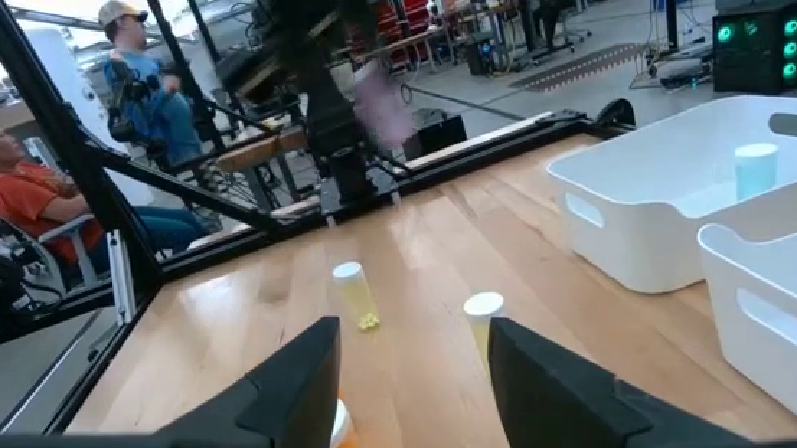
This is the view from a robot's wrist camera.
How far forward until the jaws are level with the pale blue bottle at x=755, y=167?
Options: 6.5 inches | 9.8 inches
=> 9.8 inches
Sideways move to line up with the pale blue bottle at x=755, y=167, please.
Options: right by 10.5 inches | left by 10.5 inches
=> right by 10.5 inches
